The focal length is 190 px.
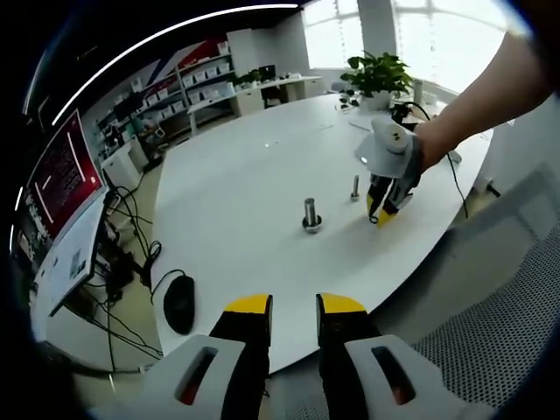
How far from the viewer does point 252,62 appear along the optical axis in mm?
3548

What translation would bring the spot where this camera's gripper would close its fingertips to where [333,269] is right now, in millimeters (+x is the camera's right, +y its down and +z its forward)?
(74, 40, 165)

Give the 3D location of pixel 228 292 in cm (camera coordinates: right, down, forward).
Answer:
(-10.5, 13.5, 28.5)

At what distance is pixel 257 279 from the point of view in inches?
11.67

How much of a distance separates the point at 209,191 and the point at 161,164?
3432 mm

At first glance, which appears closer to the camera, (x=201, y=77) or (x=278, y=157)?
(x=278, y=157)

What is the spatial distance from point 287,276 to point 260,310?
8.38 inches

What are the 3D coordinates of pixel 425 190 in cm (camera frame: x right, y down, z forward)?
(34.1, -5.9, 37.5)

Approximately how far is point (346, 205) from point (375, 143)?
20.1 cm

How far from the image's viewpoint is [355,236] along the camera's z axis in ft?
1.066

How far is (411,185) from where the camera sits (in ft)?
0.753

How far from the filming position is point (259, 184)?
1.579ft

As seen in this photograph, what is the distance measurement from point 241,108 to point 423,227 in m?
2.915

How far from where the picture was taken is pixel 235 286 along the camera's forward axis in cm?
29.2

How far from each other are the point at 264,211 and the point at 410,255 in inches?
12.28

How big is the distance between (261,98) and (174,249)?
2.842 m

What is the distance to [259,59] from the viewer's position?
3.551m

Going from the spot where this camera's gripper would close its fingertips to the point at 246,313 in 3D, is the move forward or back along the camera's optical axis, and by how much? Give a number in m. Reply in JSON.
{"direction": "back", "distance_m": 0.041}

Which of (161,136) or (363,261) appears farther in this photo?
(161,136)

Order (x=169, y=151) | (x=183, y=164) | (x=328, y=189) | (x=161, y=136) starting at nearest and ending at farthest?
1. (x=328, y=189)
2. (x=183, y=164)
3. (x=169, y=151)
4. (x=161, y=136)

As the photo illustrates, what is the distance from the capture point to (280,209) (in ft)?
1.327

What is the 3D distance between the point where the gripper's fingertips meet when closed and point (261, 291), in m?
0.179

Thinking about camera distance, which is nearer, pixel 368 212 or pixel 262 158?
pixel 368 212

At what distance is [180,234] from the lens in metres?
0.398

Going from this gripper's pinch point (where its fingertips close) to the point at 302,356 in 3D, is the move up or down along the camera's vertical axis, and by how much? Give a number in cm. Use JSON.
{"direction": "down", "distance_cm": 14.7}

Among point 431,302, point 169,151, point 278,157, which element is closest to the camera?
point 431,302

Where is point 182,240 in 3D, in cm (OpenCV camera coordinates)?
(-25.7, 6.3, 38.6)
